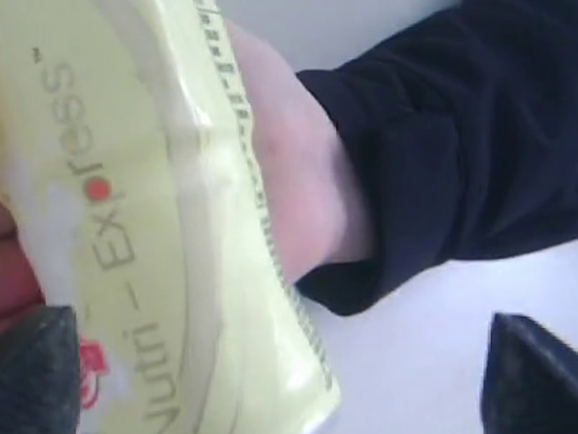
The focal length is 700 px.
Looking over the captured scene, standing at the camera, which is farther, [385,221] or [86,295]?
[385,221]

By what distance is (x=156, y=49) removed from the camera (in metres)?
0.138

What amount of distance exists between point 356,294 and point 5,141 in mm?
155

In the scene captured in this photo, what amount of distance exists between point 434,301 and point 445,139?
0.452 ft

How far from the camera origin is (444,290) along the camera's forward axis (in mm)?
374

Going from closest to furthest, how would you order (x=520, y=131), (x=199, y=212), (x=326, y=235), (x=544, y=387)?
(x=544, y=387)
(x=199, y=212)
(x=326, y=235)
(x=520, y=131)

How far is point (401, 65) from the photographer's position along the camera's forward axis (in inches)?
10.71

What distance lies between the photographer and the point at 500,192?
0.906 ft

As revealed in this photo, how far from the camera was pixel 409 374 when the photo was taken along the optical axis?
35.0cm

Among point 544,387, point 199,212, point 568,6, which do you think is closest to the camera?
point 544,387

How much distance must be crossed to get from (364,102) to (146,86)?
0.409ft

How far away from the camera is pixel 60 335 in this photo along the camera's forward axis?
0.356 ft

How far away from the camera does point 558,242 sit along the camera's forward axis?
32.6 cm

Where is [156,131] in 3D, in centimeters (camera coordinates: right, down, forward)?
(-2.6, -1.7, 13.9)

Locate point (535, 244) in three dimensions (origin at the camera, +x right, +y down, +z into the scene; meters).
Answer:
(0.109, 0.012, 0.315)

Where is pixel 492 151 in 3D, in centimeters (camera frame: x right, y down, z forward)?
(7.9, -2.6, 27.5)

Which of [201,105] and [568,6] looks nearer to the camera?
[201,105]

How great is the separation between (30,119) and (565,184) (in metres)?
0.226

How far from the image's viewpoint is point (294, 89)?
0.226 meters

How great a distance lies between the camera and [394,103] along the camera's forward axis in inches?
10.05

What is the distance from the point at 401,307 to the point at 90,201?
0.239m

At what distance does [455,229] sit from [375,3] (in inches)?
6.95

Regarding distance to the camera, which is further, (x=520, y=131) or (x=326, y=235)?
(x=520, y=131)
